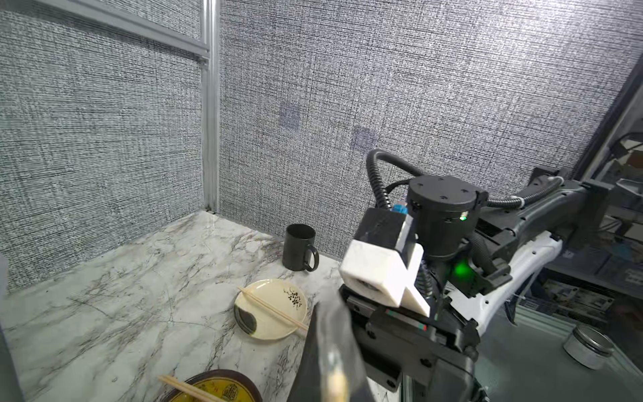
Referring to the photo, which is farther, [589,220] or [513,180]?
[513,180]

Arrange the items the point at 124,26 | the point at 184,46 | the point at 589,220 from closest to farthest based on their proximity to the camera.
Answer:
the point at 589,220, the point at 124,26, the point at 184,46

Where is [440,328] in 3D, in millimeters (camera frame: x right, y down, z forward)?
(75, 77, 150)

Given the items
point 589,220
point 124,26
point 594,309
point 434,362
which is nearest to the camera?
point 434,362

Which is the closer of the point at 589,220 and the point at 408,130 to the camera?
the point at 589,220

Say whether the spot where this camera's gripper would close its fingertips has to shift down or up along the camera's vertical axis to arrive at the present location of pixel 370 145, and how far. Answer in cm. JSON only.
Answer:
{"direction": "up", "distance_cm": 20.5}

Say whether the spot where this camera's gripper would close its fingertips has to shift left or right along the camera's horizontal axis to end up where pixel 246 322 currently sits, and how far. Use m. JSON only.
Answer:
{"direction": "left", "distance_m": 0.158}

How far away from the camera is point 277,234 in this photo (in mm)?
803

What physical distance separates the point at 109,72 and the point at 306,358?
69.1 centimetres

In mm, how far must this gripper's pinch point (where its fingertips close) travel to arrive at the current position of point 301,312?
420

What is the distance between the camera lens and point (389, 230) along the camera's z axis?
0.400 ft

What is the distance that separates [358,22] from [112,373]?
0.792 metres

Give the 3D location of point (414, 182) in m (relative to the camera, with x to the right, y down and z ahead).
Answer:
(0.078, -0.019, 0.205)

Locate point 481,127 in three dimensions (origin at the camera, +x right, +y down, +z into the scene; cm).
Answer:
(37.1, -17.6, 54.7)

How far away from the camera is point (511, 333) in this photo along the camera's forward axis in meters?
0.564

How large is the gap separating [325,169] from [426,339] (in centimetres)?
57.8

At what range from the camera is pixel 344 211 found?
70.6cm

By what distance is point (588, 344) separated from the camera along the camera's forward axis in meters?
0.506

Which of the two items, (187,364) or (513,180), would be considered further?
(513,180)

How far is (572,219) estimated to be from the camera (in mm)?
325

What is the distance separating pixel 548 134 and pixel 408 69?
350 millimetres

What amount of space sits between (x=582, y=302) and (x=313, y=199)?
6.908 feet

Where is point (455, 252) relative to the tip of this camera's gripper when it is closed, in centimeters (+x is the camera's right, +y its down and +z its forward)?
(11.7, -0.9, 11.2)

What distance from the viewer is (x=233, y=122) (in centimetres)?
72.4

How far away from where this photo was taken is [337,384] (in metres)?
0.062

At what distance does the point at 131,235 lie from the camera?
1.942 ft

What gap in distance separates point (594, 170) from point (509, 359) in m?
0.432
